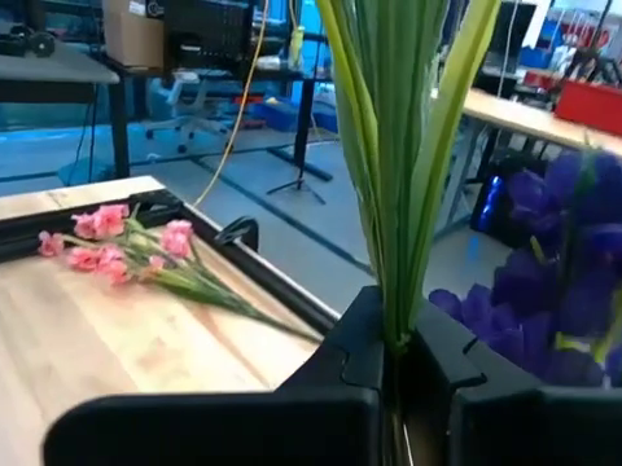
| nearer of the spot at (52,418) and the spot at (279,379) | The spot at (52,418) |
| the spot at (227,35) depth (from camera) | 2.2 m |
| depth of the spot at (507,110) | 2.2 m |
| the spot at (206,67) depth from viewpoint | 2.2 m |
